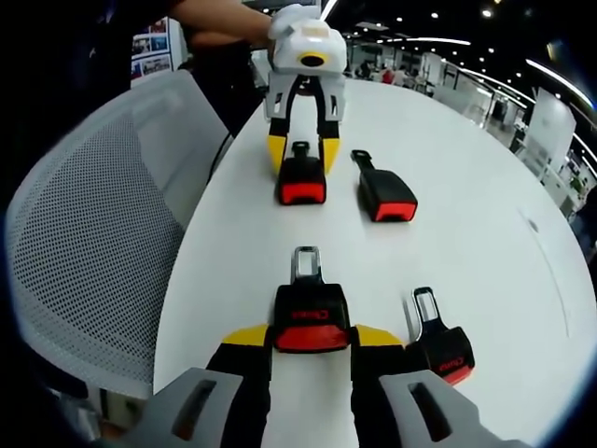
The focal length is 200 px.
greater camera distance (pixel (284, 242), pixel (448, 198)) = pixel (448, 198)
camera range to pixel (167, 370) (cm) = 10
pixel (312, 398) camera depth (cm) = 10
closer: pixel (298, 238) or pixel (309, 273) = pixel (309, 273)
